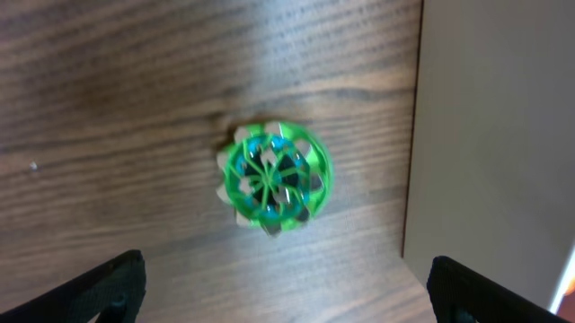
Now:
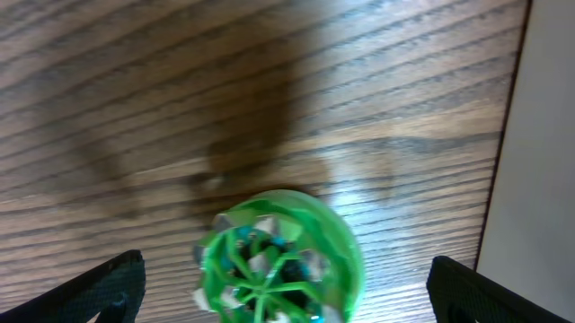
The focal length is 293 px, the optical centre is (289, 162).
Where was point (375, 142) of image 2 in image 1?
[337, 91]
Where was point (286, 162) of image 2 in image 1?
[278, 104]
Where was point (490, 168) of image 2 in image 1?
[410, 113]
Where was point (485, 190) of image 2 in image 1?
[409, 130]
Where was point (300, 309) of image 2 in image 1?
[294, 188]
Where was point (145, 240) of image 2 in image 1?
[172, 166]
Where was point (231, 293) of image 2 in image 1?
[246, 183]
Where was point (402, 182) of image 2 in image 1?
[355, 122]
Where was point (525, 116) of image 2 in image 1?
[425, 73]
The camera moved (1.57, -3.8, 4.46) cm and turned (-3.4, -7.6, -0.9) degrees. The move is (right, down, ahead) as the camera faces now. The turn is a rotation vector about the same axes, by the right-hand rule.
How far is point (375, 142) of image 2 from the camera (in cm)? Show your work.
In image 1: (337, 91)
Lens distortion: small
With the camera's turn undone = (337, 91) rotated by (3.4, 7.6, 0.9) degrees = (381, 71)
Disparity in y = 71 − 142 = -71 px
Pixels from centre = 71 − 162 = -91 px
Depth = (focal length × move down − pixels from centre × move ahead) / disparity = (293 × (-3.8) − (-91) × 4.46) / (-71) = (-1113.4 − (-405.86)) / (-71) = -707.54 / (-71) = 10.0 cm
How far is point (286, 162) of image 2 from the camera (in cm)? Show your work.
In image 1: (278, 104)
Lens distortion: small
With the camera's turn undone = (278, 104) rotated by (3.4, 7.6, 0.9) degrees = (318, 86)
Disparity in y = 86 − 162 = -76 px
Pixels from centre = 86 − 162 = -76 px
Depth = (focal length × move down − pixels from centre × move ahead) / disparity = (293 × (-3.8) − (-76) × 4.46) / (-76) = (-1113.4 − (-338.96)) / (-76) = -774.44 / (-76) = 10.2 cm
